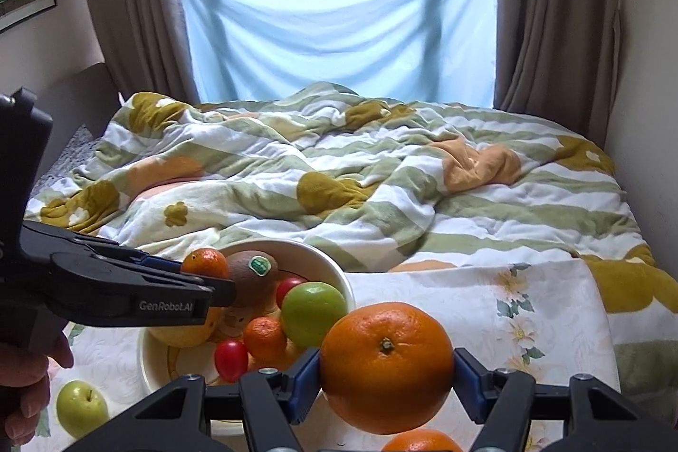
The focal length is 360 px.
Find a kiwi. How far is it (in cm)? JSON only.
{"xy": [252, 268], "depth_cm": 29.3}
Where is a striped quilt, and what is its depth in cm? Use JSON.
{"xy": [386, 185], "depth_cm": 67.4}
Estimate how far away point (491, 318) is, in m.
0.300
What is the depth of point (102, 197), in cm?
76.1
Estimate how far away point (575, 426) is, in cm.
6.4
